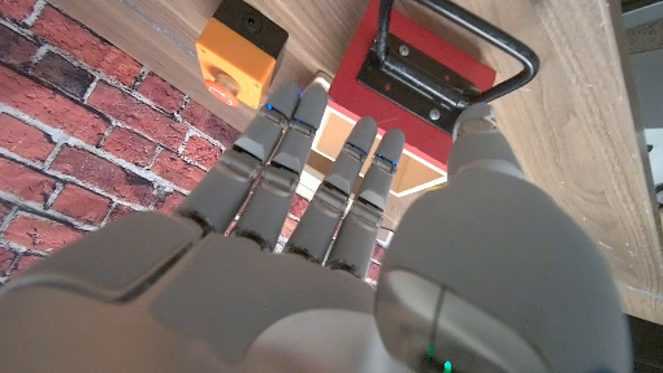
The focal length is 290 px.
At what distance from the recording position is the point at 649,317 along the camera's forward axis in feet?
1.926

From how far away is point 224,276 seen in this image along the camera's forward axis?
0.212ft

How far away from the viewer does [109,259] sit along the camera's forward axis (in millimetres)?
62

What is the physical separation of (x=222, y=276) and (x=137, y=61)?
74.4 centimetres

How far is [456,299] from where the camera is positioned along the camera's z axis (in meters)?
0.046

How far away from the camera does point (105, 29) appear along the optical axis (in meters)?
0.545

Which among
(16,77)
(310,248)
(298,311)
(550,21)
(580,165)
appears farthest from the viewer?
(16,77)

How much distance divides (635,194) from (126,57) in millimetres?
855

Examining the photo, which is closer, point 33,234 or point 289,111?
point 289,111

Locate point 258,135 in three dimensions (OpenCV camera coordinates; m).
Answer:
(-0.030, -0.019, 0.118)

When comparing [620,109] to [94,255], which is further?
[620,109]

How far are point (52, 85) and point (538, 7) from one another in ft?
2.540

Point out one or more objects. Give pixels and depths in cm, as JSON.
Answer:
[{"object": "free handle", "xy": [468, 21], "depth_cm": 14.9}]

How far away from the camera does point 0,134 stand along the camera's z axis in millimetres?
534

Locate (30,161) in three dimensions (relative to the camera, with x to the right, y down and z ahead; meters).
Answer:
(-0.578, -0.044, 0.562)

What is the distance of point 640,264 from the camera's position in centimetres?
40.5

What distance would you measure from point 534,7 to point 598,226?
0.328 metres

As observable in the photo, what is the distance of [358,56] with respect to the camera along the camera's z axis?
21.1 centimetres
